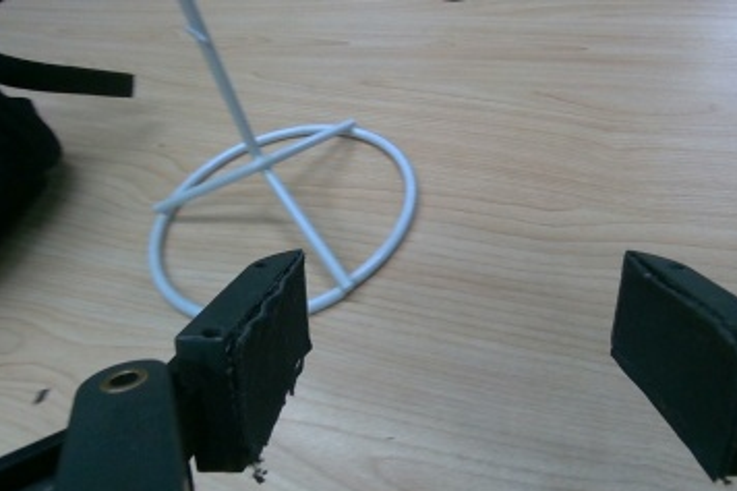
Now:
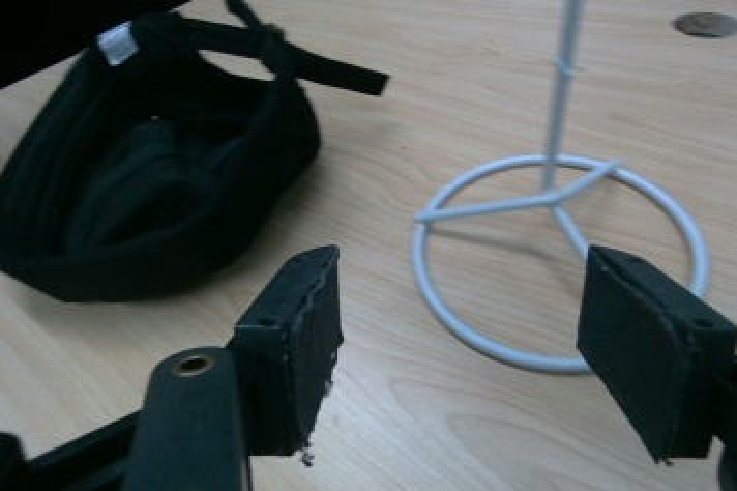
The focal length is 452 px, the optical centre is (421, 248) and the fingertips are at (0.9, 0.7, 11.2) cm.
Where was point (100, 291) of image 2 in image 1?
out of view
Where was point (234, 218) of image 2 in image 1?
out of view
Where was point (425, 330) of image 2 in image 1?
[154, 314]
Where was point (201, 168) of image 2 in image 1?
out of view
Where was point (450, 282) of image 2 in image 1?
[184, 264]
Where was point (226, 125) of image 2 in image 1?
out of view
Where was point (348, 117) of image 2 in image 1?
[111, 124]
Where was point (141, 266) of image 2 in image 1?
out of view
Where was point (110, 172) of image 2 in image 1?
out of view
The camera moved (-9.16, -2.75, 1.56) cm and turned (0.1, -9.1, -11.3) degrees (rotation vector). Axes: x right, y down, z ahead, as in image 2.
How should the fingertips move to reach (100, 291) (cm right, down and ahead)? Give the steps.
In image 1: out of view, so can't triangulate
Estimated depth ≈ 21.3 cm
Right of the camera ≈ -15.3 cm
Down from the camera ≈ 2.1 cm
Offset = (right, down, depth) - fingertips = (-15.3, 2.1, 21.3) - (0.9, 0.7, 11.2) = (-16.2, 1.4, 10.1) cm
Between the fingers? no
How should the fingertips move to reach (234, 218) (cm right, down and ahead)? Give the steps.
In image 1: out of view, so can't triangulate
Estimated depth ≈ 20.9 cm
Right of the camera = (x - centre x) * depth / focal length = (234 - 421) * 20.9 / 452 = -8.6 cm
Down from the camera = (y - centre y) * depth / focal length = (218 - 248) * 20.9 / 452 = -1.4 cm
Offset = (right, down, depth) - fingertips = (-8.6, -1.4, 20.9) - (0.9, 0.7, 11.2) = (-9.5, -2.1, 9.7) cm
Between the fingers? no
